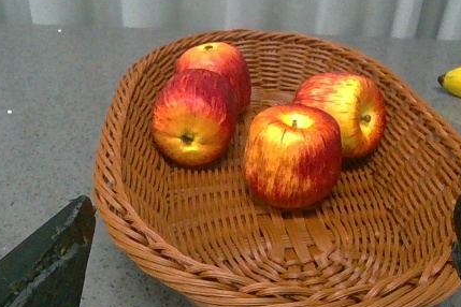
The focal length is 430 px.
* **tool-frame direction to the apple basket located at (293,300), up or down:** down
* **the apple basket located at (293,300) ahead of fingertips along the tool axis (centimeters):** 3.6
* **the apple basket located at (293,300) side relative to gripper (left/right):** right
